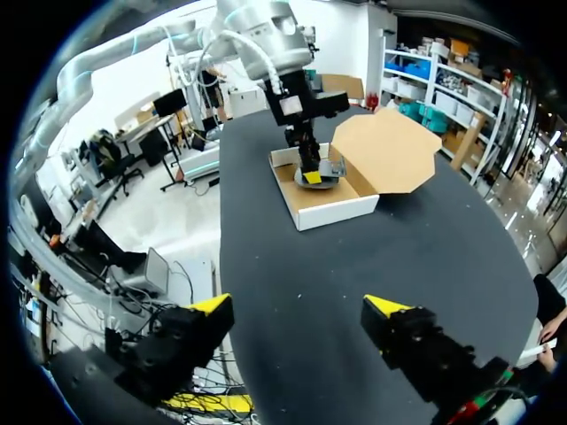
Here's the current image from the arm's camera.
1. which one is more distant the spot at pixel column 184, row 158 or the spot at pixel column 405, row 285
The spot at pixel column 184, row 158
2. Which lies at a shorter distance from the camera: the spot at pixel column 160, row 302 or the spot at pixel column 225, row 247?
The spot at pixel column 225, row 247
